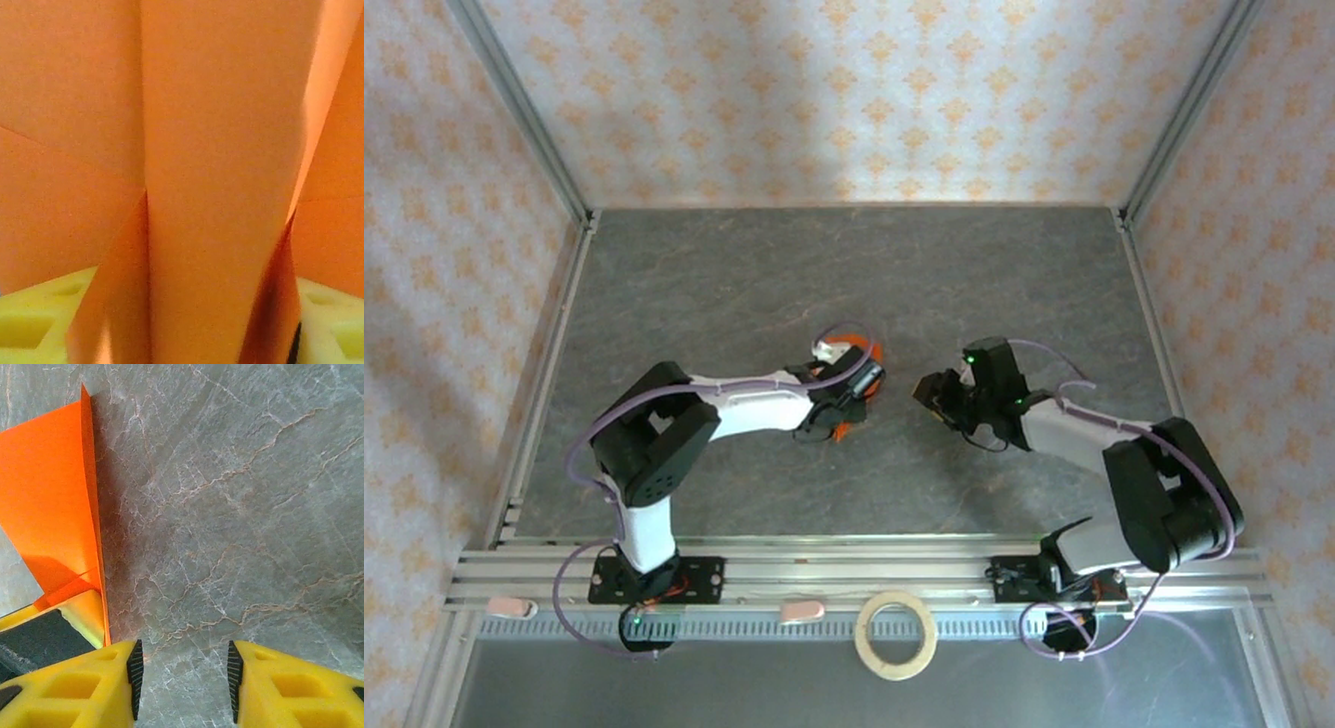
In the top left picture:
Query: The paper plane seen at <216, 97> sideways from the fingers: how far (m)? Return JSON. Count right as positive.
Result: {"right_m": 0.004}
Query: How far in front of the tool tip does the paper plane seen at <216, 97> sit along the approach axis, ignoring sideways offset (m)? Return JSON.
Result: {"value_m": 0.010}
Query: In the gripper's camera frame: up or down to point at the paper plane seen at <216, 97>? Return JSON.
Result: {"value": "up"}
